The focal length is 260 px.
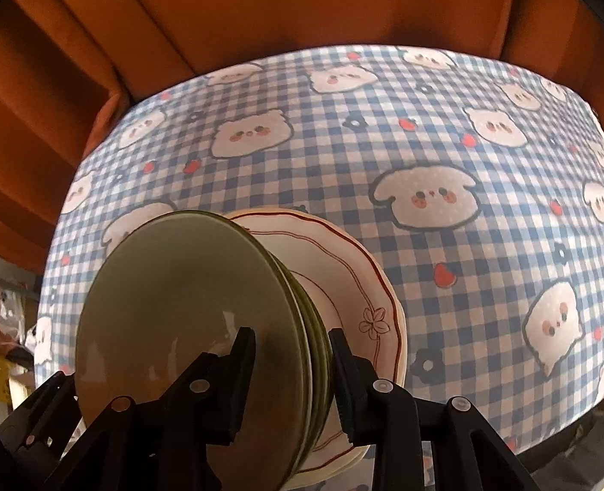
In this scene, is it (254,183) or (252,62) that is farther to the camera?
(252,62)

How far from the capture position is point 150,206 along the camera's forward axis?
28.2 centimetres

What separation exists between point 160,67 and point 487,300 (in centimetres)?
58.1

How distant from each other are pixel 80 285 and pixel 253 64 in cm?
44.0

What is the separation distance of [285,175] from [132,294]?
0.193m

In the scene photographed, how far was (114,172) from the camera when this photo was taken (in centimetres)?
32.9

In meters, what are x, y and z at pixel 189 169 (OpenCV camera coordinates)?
(-0.136, -0.096, 0.294)

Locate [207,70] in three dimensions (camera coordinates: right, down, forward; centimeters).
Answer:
(-16.9, -33.3, 39.4)

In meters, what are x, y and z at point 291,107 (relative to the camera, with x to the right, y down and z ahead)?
(-0.011, -0.181, 0.312)

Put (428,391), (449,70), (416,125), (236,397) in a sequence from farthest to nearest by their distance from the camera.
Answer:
(449,70)
(416,125)
(428,391)
(236,397)

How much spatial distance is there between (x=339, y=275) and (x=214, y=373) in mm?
107

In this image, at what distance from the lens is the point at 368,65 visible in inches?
13.34

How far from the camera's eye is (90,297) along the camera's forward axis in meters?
0.101

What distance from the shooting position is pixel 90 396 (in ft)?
0.277

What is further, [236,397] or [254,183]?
[254,183]

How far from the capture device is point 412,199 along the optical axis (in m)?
0.236

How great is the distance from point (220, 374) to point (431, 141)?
0.304 metres

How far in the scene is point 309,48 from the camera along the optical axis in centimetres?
37.5

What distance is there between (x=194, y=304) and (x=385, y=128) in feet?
0.895

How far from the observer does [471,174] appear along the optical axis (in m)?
0.239

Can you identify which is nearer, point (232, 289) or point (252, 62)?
point (232, 289)

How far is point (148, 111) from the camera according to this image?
385 millimetres

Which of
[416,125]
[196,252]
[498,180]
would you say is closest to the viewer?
[196,252]
